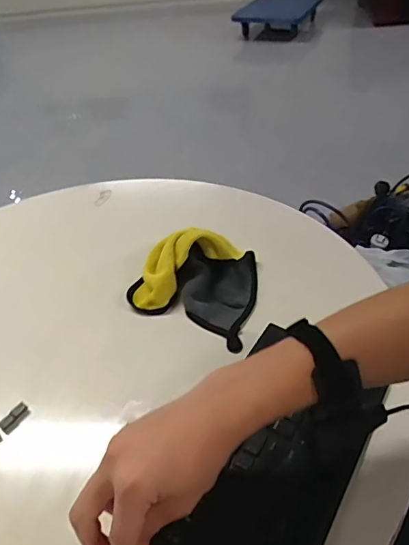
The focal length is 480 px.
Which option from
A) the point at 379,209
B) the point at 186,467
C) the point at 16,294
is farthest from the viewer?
the point at 379,209

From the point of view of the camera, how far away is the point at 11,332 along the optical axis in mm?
619

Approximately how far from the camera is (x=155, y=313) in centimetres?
61.9

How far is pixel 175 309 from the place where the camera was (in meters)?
0.617

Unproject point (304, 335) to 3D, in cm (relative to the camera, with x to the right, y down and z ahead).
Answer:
(8.4, 5.3, 39.9)

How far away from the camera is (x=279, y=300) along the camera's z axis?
0.859m

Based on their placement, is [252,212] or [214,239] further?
[252,212]

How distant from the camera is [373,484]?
442mm

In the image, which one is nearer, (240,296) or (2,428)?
(2,428)

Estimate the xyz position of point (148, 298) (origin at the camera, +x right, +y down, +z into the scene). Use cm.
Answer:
(-7.3, 3.4, 62.0)

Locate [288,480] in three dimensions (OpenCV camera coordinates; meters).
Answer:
(0.075, 0.187, 0.423)

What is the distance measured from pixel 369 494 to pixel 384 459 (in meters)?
0.042

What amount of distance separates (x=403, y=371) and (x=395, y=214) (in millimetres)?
903

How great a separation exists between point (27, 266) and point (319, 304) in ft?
1.553

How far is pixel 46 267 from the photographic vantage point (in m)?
0.615

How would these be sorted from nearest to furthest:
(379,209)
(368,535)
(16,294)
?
1. (368,535)
2. (16,294)
3. (379,209)

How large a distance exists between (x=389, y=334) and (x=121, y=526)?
9.89 inches

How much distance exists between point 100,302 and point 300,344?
1.054 ft

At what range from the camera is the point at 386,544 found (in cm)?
39.8

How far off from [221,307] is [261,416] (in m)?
0.257

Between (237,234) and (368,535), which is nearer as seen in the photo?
(368,535)

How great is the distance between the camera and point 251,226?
0.787 m

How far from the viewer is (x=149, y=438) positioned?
14.54 inches
